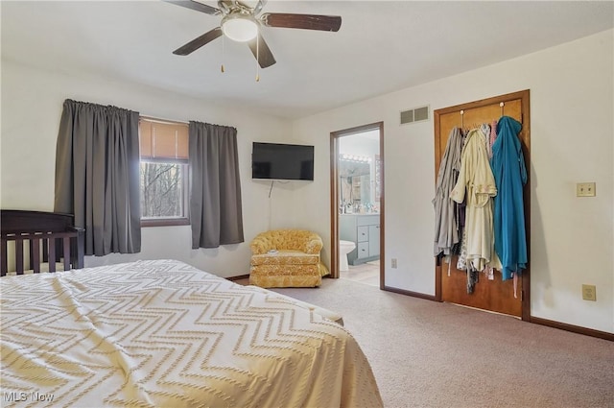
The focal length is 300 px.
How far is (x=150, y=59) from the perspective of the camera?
280 centimetres

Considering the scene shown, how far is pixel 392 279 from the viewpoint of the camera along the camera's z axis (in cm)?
370

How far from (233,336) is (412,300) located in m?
2.82

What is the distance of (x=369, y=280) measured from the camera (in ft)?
14.3

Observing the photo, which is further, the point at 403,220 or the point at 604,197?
the point at 403,220

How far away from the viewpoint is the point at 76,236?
286cm

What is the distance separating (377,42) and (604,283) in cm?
265

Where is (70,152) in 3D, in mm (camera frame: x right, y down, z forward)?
(-2374, -520, 3037)

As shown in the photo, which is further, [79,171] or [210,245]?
[210,245]

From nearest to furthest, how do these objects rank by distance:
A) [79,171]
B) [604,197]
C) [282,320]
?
[282,320]
[604,197]
[79,171]

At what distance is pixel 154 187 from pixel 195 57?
5.68 feet

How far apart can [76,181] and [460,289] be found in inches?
161

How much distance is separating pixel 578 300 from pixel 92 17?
14.3 ft

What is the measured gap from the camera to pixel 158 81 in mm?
3332

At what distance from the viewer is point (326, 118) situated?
4488 mm

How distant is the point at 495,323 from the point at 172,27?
363 cm

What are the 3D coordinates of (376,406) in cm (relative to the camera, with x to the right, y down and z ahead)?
(25, 74, 111)

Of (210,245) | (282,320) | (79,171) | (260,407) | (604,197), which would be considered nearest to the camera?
(260,407)

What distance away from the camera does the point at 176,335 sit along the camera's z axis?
38.7 inches

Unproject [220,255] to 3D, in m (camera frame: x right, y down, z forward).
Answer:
(-1.19, 0.71, 4.16)

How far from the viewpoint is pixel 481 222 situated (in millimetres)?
2783

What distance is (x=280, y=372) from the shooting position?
86cm

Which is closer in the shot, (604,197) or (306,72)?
(604,197)
